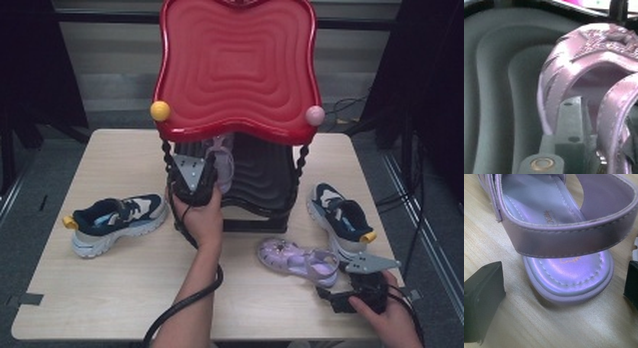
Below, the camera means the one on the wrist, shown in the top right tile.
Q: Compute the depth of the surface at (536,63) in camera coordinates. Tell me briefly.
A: 8.0 in from the camera.
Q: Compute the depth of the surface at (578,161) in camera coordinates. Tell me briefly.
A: 3.0 in from the camera.
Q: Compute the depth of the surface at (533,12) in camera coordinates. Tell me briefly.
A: 9.3 in from the camera.
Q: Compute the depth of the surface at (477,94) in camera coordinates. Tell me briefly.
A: 7.0 in from the camera.
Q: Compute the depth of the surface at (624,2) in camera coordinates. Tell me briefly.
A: 9.0 in from the camera.
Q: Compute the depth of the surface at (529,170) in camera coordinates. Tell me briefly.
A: 2.7 in from the camera.
